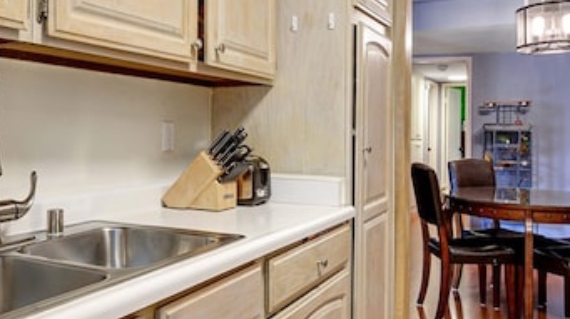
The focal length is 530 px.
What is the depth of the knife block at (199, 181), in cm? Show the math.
Endpoints: (162, 196), (237, 195)
Actual size: about 26.8 cm
Apparent size = sqrt((237 - 162)^2 + (196 - 195)^2) = 75 px
Distance from the camera = focal length * actual size / apparent size = 530 * 26.8 / 75 = 189.4 cm
